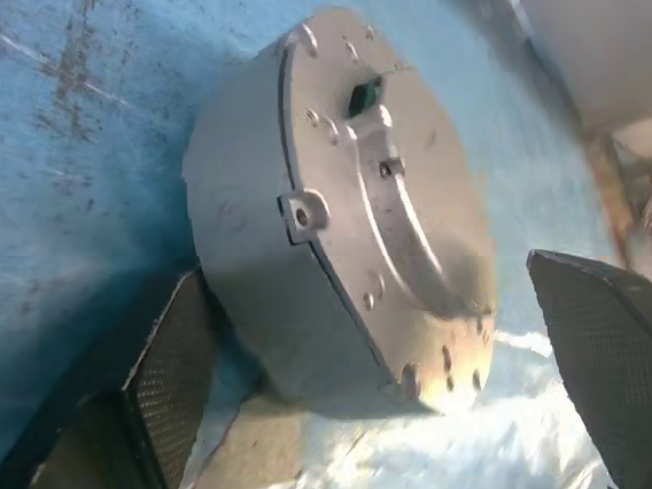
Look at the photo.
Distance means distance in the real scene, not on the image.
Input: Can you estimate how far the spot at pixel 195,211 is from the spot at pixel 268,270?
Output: 21 millimeters.
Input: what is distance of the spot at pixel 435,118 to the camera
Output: 116 millimeters.
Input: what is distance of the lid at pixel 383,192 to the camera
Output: 86 millimeters.
